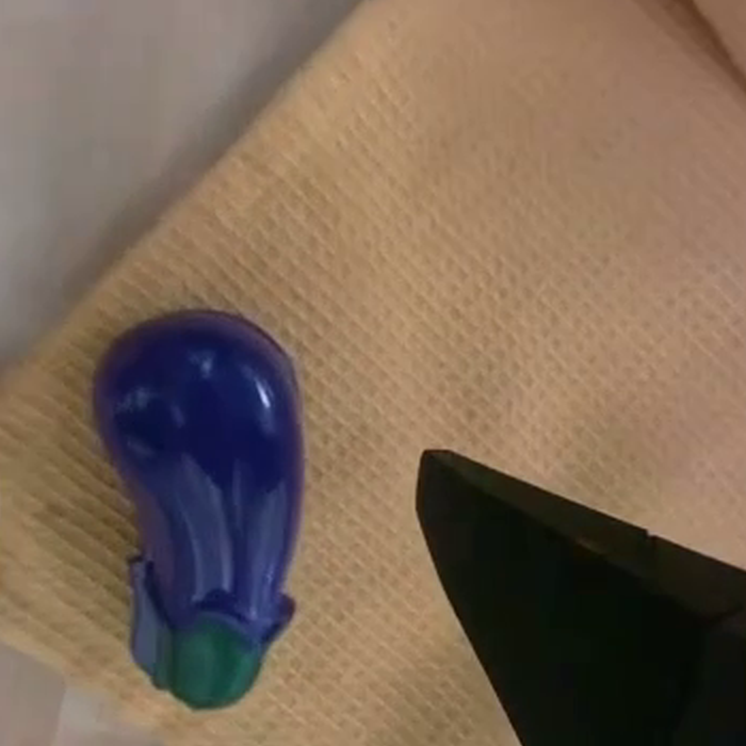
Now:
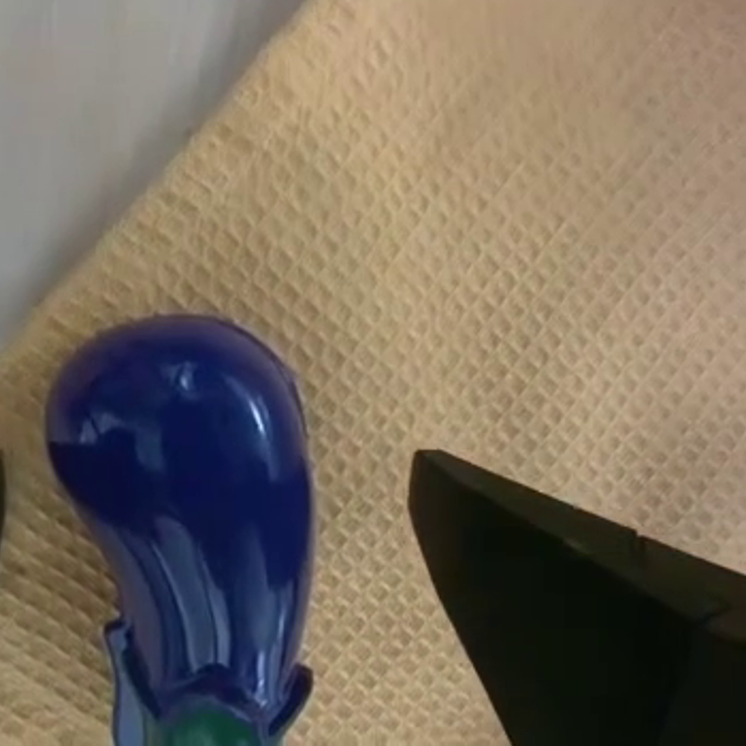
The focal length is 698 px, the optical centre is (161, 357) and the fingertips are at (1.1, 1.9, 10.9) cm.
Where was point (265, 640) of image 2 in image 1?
[259, 573]
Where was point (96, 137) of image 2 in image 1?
[140, 141]
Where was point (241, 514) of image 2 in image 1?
[247, 474]
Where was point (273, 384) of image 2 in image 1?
[277, 370]
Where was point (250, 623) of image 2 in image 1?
[248, 559]
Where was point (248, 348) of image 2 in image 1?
[258, 340]
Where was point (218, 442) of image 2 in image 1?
[232, 415]
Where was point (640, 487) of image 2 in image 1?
[573, 466]
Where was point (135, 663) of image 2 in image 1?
[153, 587]
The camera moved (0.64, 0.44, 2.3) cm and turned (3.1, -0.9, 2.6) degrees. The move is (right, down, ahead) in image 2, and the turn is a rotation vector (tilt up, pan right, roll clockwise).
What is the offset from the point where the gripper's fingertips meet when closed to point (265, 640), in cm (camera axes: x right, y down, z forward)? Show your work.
Match in image 1: (259, 573)
Lens distortion: small
Without the rotation = (259, 573) rotated by (-3.1, 0.9, -2.6) degrees = (283, 611)
Parallax in y = 611 - 640 = -29 px
Pixels from centre = 611 - 357 = 254 px
Depth = (focal length · move down - pixels from centre · move ahead) / parallax = (698 · 0.44 - 254 · 2.3) / (-29) = (307.12 - 584.2) / (-29) = -277.08 / (-29) = 9.6 cm
Right of the camera = (x - centre x) · depth / focal length = (265 - 161) · 9.6 / 698 = 1.4 cm
Down from the camera = (y - centre y) · depth / focal length = (640 - 357) · 9.6 / 698 = 3.9 cm
From the fingertips = (right, down, depth) - fingertips = (1.4, 3.9, 9.6) - (1.1, 1.9, 10.9) = (0.3, 2.0, -1.3) cm
Between the fingers? maybe
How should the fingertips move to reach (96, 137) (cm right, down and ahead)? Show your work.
Match in image 1: (140, 141)
Lens distortion: small
Without the rotation = (140, 141) rotated by (-3.1, 0.9, -2.6) degrees = (142, 183)
Parallax in x = 142 - 96 = 46 px
Pixels from centre = 142 - 161 = -19 px
Depth = (focal length · move right - pixels from centre · move ahead) / parallax = (698 · 0.64 - (-19) · 2.3) / 46 = (446.72 - (-43.7)) / 46 = 490.42 / 46 = 10.7 cm
Right of the camera = (x - centre x) · depth / focal length = (96 - 161) · 10.7 / 698 = -1.0 cm
Down from the camera = (y - centre y) · depth / focal length = (137 - 357) · 10.7 / 698 = -3.4 cm
From the fingertips = (right, down, depth) - fingertips = (-1.0, -3.4, 10.7) - (1.1, 1.9, 10.9) = (-2.1, -5.3, -0.2) cm
Between the fingers? no
